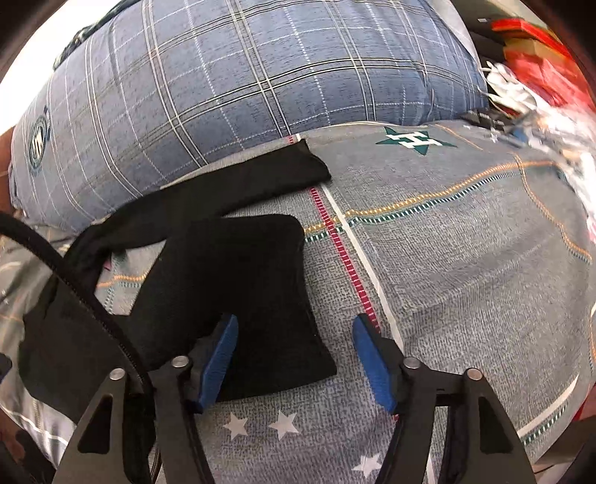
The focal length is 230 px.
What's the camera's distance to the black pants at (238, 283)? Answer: The camera is separated from the black pants at (238, 283) by 0.128 meters.
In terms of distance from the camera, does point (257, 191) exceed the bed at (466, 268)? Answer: Yep
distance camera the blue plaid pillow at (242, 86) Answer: The scene depth at the blue plaid pillow at (242, 86) is 0.276 meters.
